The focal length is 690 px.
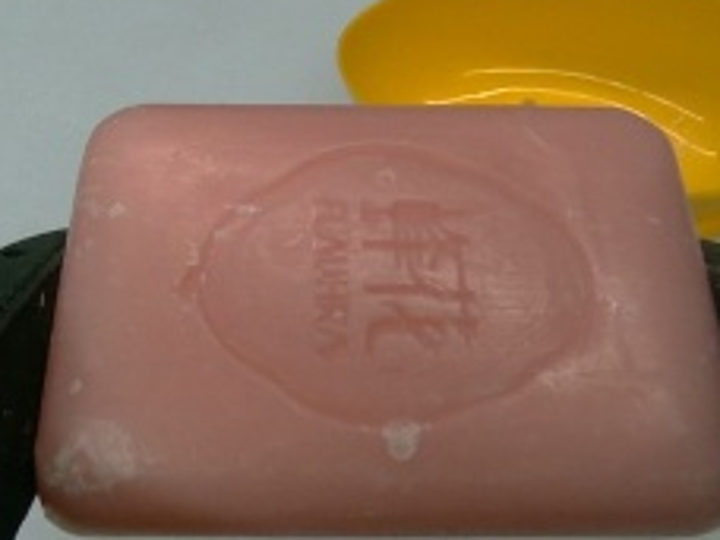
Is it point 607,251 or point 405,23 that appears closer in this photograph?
point 607,251

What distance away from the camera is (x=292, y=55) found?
266 mm

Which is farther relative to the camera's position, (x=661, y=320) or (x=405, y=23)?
(x=405, y=23)

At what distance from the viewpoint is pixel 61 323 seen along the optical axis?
7.6 cm

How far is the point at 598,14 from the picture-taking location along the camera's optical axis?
20.0 cm

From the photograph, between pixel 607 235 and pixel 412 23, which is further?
pixel 412 23

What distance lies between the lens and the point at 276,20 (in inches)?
10.86

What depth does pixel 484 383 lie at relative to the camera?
75mm

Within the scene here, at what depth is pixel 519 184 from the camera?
8.5cm

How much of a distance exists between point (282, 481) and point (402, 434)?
0.01 metres

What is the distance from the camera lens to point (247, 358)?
7.4 cm

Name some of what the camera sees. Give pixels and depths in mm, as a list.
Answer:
- empty yellow bowl [623, 71]: 206 mm

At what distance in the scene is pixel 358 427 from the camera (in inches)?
2.84

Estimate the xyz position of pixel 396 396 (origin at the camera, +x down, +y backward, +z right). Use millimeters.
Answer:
(13, -74, 4)

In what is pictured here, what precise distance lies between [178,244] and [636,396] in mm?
53

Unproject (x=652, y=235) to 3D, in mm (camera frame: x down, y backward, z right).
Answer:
(-4, -84, 35)
